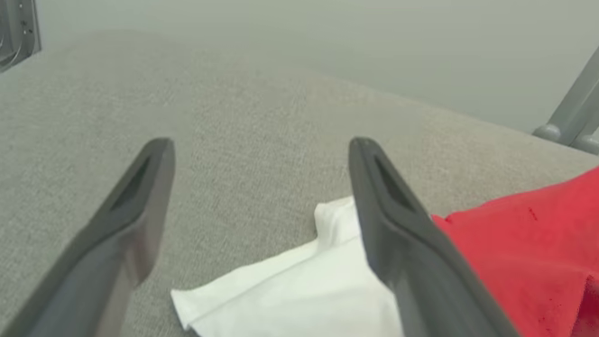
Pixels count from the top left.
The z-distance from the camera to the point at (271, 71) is 0.423 m.
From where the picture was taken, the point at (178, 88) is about 0.363 m away.
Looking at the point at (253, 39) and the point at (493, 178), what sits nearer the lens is the point at (493, 178).
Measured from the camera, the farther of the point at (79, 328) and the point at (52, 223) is the point at (52, 223).
